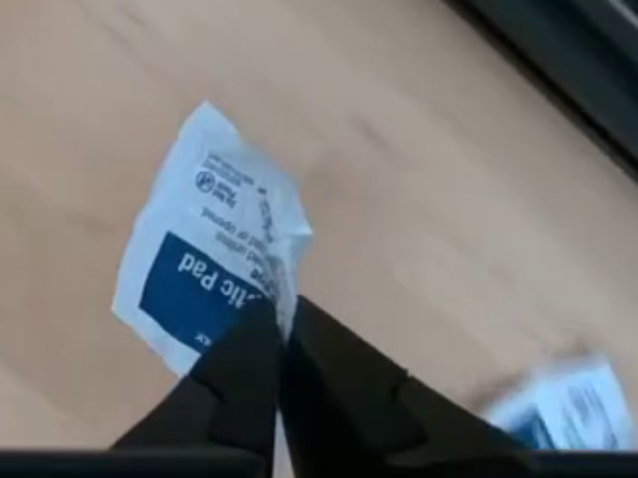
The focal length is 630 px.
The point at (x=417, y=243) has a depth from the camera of 18 cm.
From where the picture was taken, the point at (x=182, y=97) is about 16 cm away.
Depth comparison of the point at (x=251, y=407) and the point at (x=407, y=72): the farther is the point at (x=407, y=72).
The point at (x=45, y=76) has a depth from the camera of 16 cm.
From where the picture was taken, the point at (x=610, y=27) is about 16 cm away.
